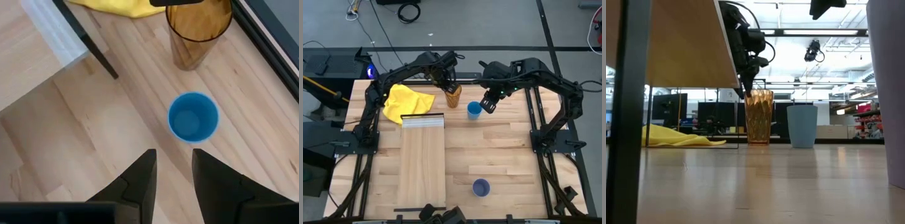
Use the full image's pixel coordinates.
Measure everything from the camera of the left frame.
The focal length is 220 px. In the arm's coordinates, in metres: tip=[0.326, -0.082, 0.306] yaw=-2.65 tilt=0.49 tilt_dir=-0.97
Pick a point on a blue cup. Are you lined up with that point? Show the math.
Blue cup: pixel (193, 117)
Going straight down, the gripper lands at: (172, 149)
Gap right in the picture: about 0.042 m
Gap up in the picture: about 0.062 m
Picture right, in the arm's axes = (cos(yaw), sin(yaw)) = (cos(-2.65), sin(-2.65)) = (-0.882, -0.472)
Picture up, in the arm's axes = (-sin(yaw), cos(yaw)) = (0.472, -0.882)
Move = gap right * picture right + gap up * picture up = 0.042 * (-0.882, -0.472) + 0.062 * (0.472, -0.882) = (-0.008, -0.075) m
New position = tip + move = (0.326, -0.082) + (-0.008, -0.075) = (0.318, -0.157) m
Distance to move = sqrt((-0.008)^2 + (-0.075)^2) = 0.075 m
Lined up (within 0.02 m)? 0.075 >= 0.02, so no
